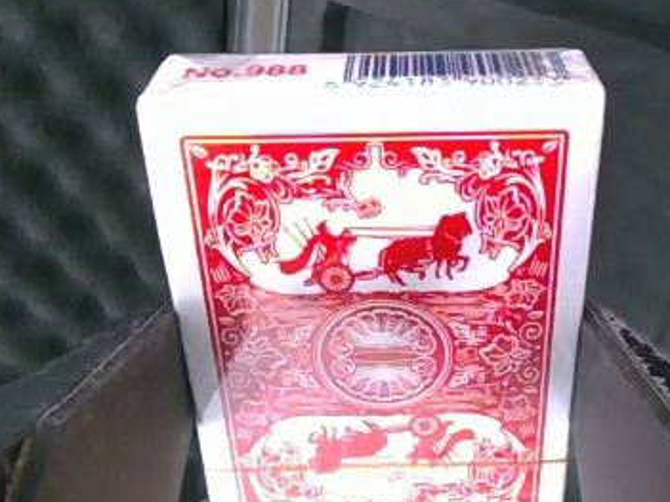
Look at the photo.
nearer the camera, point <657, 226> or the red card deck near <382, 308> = red card deck near <382, 308>
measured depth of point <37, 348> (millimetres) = 284
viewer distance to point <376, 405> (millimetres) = 95
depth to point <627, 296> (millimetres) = 195
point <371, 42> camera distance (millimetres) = 214
